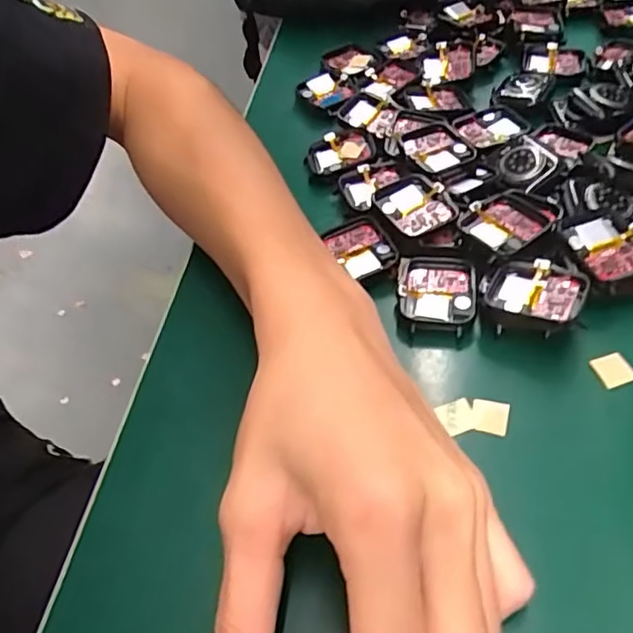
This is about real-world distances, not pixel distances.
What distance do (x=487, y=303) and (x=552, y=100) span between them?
189mm

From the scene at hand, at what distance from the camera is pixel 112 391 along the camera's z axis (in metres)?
1.203

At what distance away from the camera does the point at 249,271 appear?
253mm

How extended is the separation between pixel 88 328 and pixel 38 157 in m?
1.030

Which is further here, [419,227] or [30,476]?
[30,476]

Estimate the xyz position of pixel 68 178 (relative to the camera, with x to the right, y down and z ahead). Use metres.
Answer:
(-0.150, -0.083, 0.352)

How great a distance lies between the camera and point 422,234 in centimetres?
30.7

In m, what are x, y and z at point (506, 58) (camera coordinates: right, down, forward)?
(0.140, -0.190, 0.428)

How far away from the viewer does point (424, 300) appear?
293mm

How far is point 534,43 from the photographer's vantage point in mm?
424

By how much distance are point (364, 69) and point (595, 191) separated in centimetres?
20.4

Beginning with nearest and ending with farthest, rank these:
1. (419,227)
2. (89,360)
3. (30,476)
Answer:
(419,227) < (30,476) < (89,360)

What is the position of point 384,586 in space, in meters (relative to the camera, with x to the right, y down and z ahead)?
(0.018, 0.073, 0.157)

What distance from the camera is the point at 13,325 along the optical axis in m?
1.294

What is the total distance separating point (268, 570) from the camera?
186 millimetres

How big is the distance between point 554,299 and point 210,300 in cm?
17.2

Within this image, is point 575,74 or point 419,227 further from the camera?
point 575,74

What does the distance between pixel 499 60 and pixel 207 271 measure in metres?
0.277

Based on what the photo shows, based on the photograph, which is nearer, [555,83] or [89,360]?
[555,83]

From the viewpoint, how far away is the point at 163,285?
1380mm

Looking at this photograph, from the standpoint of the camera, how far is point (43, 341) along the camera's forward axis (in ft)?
4.203

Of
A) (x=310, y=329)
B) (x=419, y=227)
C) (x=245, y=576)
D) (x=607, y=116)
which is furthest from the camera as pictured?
(x=607, y=116)

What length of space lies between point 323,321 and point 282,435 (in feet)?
0.174
